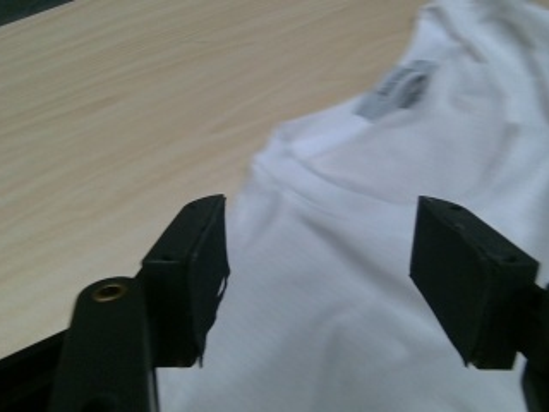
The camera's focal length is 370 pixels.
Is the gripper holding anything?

No, its jaws are open

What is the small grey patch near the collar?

A neck label

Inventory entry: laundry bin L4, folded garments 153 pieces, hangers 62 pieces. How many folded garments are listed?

The entry lists 153 pieces of folded garments.

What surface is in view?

It is a light wood-grain surface, like a tabletop.

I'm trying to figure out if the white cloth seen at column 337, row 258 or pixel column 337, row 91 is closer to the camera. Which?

the white cloth seen at column 337, row 258

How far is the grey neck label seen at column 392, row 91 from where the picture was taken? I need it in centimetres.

approx. 21.9 cm

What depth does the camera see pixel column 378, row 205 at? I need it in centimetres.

approx. 18.2 cm

